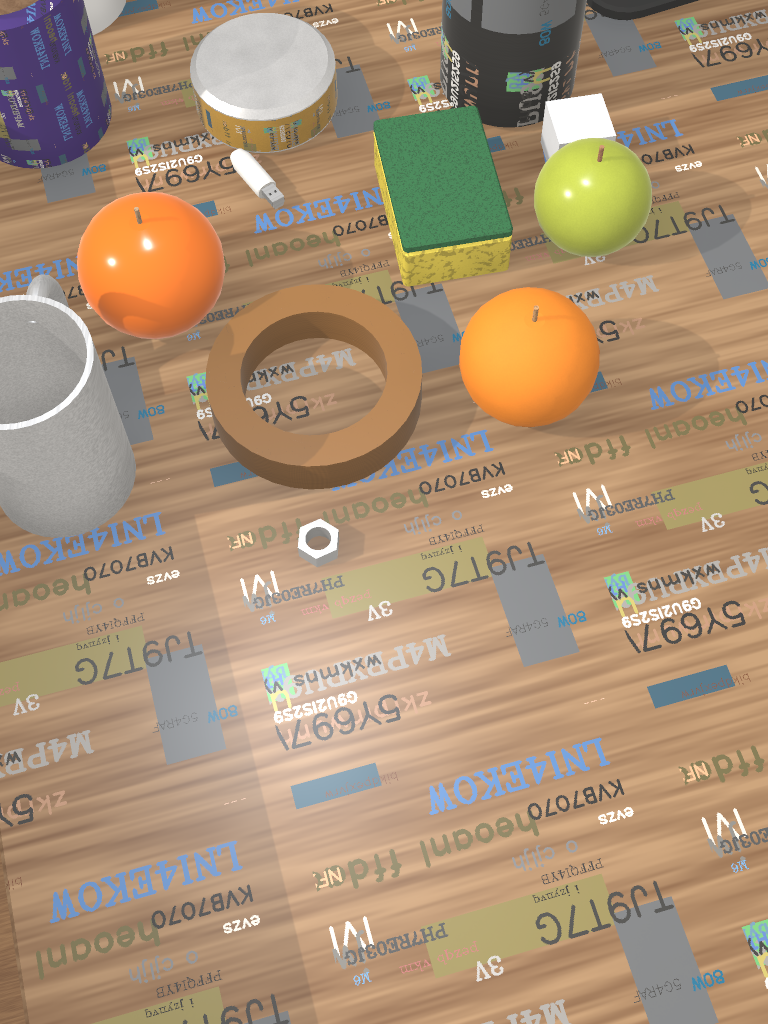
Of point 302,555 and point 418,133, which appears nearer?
point 302,555

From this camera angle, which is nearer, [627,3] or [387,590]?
[387,590]

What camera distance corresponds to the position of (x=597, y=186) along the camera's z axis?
2.299ft

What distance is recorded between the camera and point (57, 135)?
75.9 cm

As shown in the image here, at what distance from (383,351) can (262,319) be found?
0.07 meters

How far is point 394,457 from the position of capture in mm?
691

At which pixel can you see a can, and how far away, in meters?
[264,82], 0.767 meters

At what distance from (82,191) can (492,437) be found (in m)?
0.29

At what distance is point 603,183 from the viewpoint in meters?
0.70

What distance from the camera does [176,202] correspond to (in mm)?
689

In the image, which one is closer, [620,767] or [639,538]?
[620,767]

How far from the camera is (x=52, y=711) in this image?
2.069 ft

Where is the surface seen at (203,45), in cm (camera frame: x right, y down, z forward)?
(-10.6, -27.3, 78.1)

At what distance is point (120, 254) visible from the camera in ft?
2.20

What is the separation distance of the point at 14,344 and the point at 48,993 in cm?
29.6

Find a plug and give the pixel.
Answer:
[256, 177]

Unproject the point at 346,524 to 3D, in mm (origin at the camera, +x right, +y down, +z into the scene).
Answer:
(-19, 6, 674)

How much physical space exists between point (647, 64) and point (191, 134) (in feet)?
0.92

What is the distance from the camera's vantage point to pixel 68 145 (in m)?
0.77
